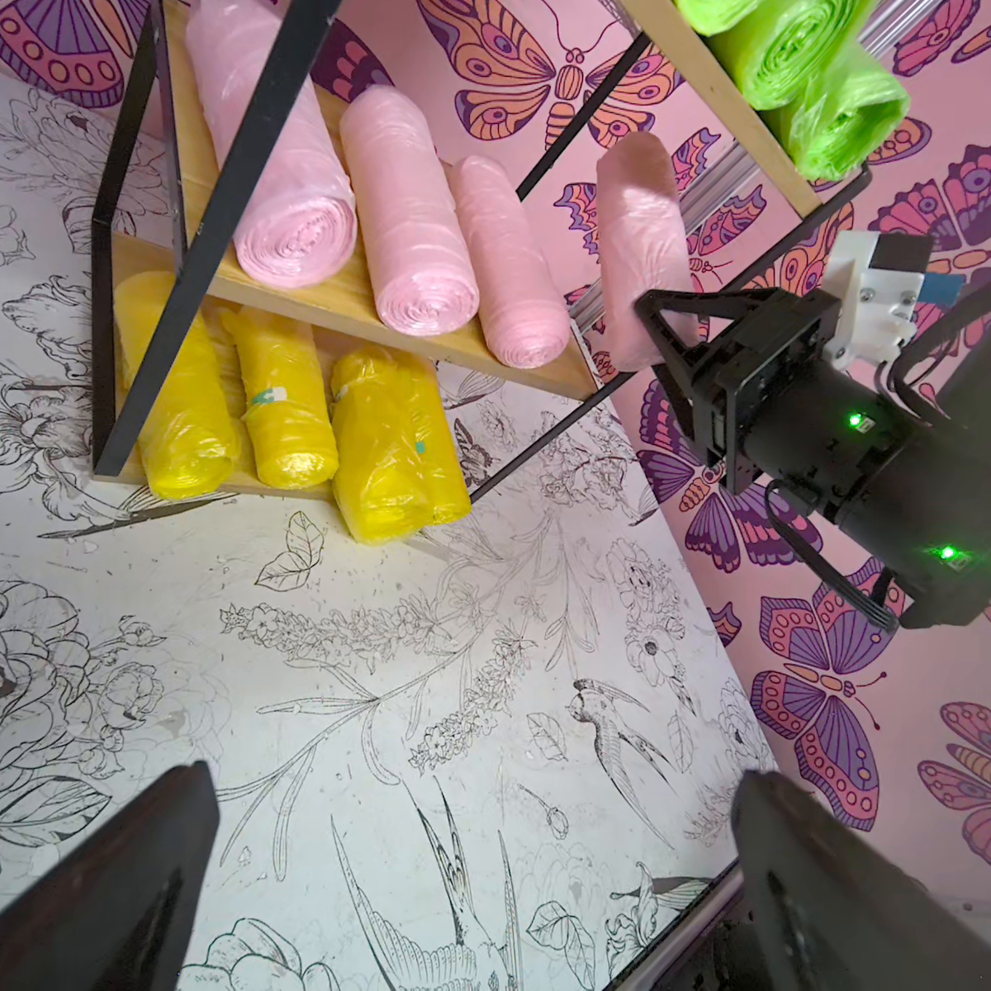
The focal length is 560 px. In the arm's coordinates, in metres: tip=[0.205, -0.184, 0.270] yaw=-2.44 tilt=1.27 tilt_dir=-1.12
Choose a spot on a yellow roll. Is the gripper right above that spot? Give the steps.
Yellow roll: at (381, 493)
Spot straight below the gripper: (114, 927)
Offset right in the image ≈ 0.069 m
Offset up in the image ≈ 0.234 m
Image right, in the arm's axes = (cos(yaw), sin(yaw)) = (cos(-2.44), sin(-2.44)) = (-0.764, -0.645)
Image up, in the arm's axes = (-sin(yaw), cos(yaw)) = (0.645, -0.764)
Move = offset right × image right + offset up × image up = 0.069 × (-0.764, -0.645) + 0.234 × (0.645, -0.764) = (0.098, -0.223) m
Target = tip + move = (0.205, -0.184) + (0.098, -0.223) = (0.303, -0.407) m
Length of the move = √(0.098² + (-0.223)²) = 0.244 m
Lined up (within 0.02 m)? 0.244 ≥ 0.02, so no
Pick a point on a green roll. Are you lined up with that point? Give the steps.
Green roll: at (832, 125)
Spot straight below the gripper: (114, 927)
Offset right in the image ≈ 0.137 m
Offset up in the image ≈ 0.288 m
Image right, in the arm's axes = (cos(yaw), sin(yaw)) = (cos(-2.44), sin(-2.44)) = (-0.764, -0.645)
Image up, in the arm's axes = (-sin(yaw), cos(yaw)) = (0.645, -0.764)
Move = offset right × image right + offset up × image up = 0.137 × (-0.764, -0.645) + 0.288 × (0.645, -0.764) = (0.081, -0.308) m
Target = tip + move = (0.205, -0.184) + (0.081, -0.308) = (0.286, -0.492) m
Length of the move = √(0.081² + (-0.308)²) = 0.318 m
Lined up (within 0.02 m)? 0.318 ≥ 0.02, so no
